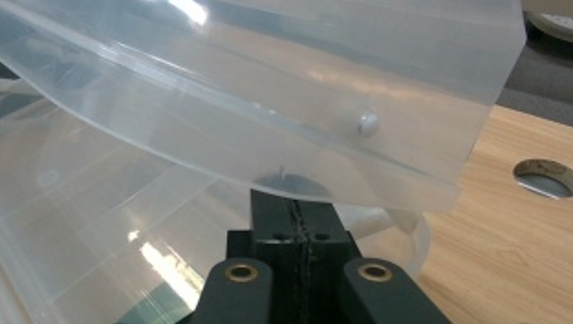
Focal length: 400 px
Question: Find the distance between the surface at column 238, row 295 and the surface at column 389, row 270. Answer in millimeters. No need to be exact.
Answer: 29 millimetres

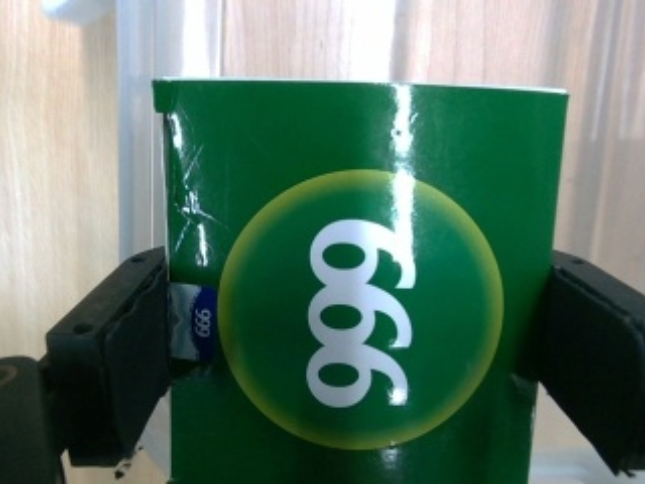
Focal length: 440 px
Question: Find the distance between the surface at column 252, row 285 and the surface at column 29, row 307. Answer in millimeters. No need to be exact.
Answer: 168 millimetres

